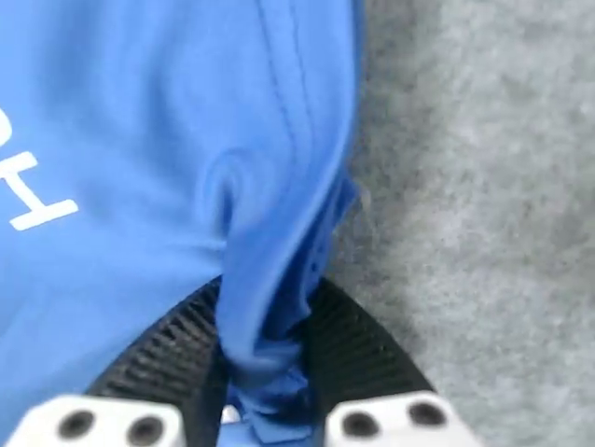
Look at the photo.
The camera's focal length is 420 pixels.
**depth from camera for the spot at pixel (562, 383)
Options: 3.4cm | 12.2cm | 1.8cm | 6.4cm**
12.2cm

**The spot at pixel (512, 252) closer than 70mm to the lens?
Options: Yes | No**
No

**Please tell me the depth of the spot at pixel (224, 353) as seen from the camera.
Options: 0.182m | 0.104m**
0.104m

